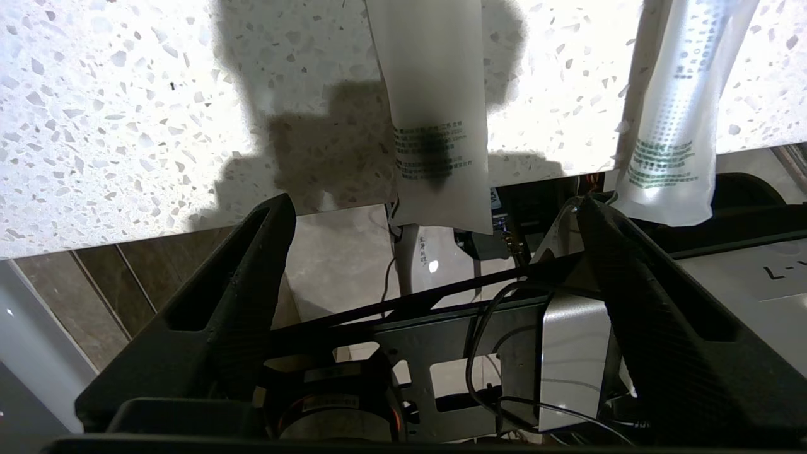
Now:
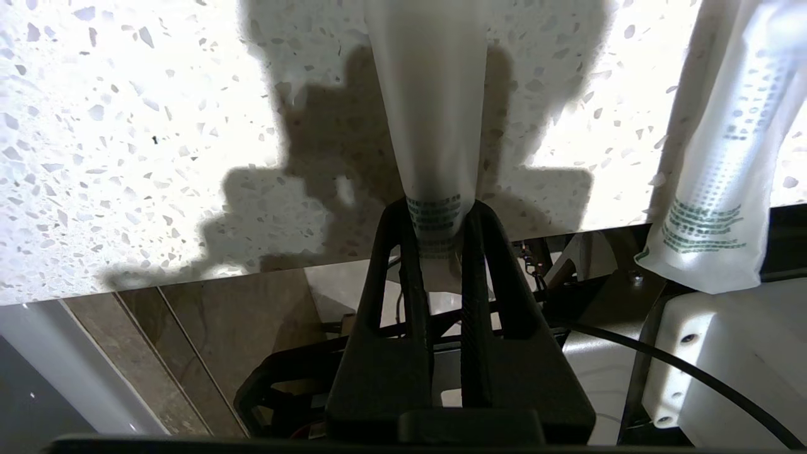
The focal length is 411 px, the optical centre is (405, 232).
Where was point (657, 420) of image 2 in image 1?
[633, 390]
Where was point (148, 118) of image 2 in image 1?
[167, 65]
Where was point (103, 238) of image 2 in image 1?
[117, 185]
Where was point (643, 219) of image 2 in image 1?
[611, 165]
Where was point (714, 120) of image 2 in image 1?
[666, 62]
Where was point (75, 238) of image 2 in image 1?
[89, 186]
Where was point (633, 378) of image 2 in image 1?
[610, 346]
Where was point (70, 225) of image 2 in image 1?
[86, 172]
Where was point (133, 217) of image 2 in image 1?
[147, 164]
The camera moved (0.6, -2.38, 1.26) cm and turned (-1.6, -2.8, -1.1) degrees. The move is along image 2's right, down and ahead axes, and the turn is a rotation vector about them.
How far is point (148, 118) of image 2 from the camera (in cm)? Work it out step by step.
Match in image 1: (167, 65)
Lens distortion: small
Without the rotation = (167, 65) rotated by (1.6, 2.8, 1.1) degrees = (194, 52)
Disparity in y = 52 - 118 = -66 px
Pixels from centre = 52 - 232 = -180 px
Depth = (focal length * move down - pixels from centre * move ahead) / disparity = (411 * (-2.38) - (-180) * 1.26) / (-66) = (-978.18 - (-226.8)) / (-66) = -751.38 / (-66) = 11.4 cm
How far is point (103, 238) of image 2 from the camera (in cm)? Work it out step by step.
Match in image 1: (117, 185)
Lens distortion: small
Without the rotation = (117, 185) rotated by (1.6, 2.8, 1.1) degrees = (146, 170)
Disparity in y = 170 - 238 = -68 px
Pixels from centre = 170 - 232 = -62 px
Depth = (focal length * move down - pixels from centre * move ahead) / disparity = (411 * (-2.38) - (-62) * 1.26) / (-68) = (-978.18 - (-78.12)) / (-68) = -900.06 / (-68) = 13.2 cm
